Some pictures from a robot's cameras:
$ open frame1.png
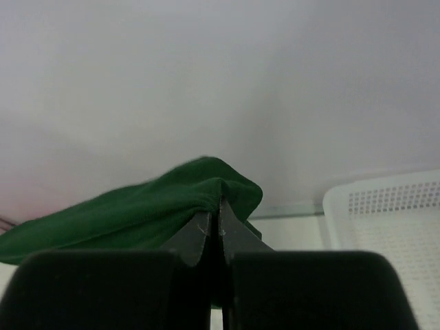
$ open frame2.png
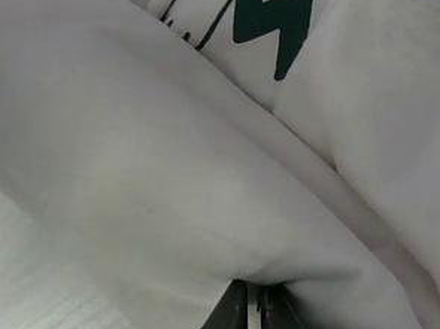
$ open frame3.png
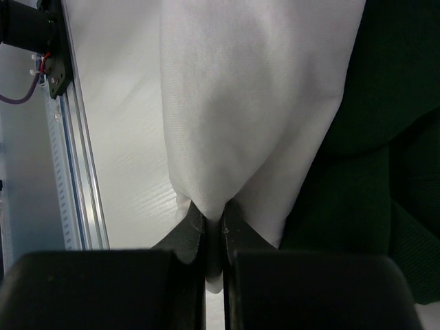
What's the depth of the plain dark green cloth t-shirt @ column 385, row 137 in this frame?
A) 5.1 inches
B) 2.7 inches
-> A
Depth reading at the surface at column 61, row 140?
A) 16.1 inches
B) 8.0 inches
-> A
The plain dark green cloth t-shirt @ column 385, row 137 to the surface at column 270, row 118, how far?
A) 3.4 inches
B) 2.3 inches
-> B
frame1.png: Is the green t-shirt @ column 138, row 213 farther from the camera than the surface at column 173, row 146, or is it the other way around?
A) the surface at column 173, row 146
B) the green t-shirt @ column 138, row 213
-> A
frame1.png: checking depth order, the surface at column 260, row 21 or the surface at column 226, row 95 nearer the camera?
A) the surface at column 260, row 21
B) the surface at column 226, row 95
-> A
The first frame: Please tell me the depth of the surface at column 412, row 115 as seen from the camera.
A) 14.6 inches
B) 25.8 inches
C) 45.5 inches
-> A
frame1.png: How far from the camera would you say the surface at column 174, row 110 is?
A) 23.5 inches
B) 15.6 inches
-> B
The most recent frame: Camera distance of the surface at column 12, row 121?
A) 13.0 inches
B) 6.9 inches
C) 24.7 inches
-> C
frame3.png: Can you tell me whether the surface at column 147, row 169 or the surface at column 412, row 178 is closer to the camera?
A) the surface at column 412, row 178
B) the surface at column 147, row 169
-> A
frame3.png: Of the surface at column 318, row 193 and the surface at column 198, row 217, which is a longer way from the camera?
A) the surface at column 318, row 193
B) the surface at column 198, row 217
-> A
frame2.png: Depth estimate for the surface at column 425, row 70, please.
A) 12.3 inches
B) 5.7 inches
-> B
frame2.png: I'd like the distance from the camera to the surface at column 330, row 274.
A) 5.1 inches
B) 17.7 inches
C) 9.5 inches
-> A
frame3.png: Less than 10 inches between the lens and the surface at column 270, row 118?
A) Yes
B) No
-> A
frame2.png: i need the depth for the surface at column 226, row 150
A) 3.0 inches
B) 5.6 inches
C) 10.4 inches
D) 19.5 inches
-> B
